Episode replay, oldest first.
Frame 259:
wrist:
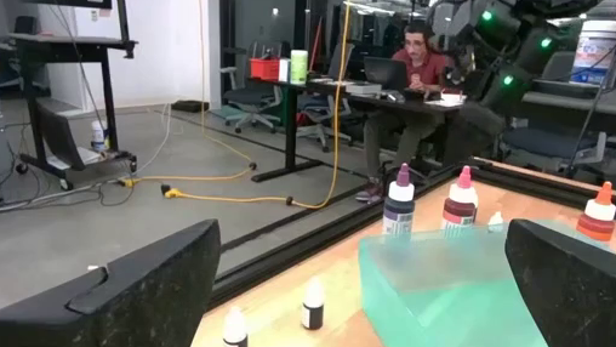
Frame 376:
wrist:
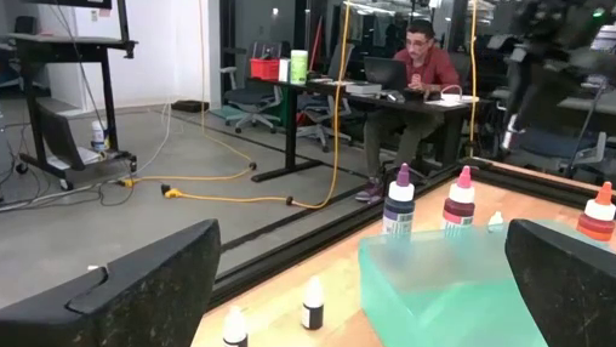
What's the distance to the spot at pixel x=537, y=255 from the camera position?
About 9 cm.
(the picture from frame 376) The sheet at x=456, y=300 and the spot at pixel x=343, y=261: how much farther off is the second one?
The spot at pixel x=343, y=261 is 7 cm farther back.
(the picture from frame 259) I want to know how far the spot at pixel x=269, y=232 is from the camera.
Estimated at 218 cm.
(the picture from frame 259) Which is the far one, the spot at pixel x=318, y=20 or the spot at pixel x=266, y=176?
The spot at pixel x=318, y=20 lies farther out.
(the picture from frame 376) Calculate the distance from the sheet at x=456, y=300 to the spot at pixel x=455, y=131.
The distance is about 205 cm.
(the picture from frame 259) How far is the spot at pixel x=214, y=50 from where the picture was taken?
Roughly 448 cm from the viewpoint.
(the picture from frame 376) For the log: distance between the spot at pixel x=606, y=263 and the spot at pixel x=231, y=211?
Straight line: 235 cm.
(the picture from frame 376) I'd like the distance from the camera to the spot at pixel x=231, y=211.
Approximately 235 cm.
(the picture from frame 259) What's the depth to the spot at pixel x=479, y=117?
I'd say 47 cm.
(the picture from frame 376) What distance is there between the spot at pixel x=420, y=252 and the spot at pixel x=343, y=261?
Close to 11 cm.
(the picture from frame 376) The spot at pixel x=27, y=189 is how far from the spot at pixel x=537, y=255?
They're about 303 cm apart.
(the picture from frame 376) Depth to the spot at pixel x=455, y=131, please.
Close to 226 cm.
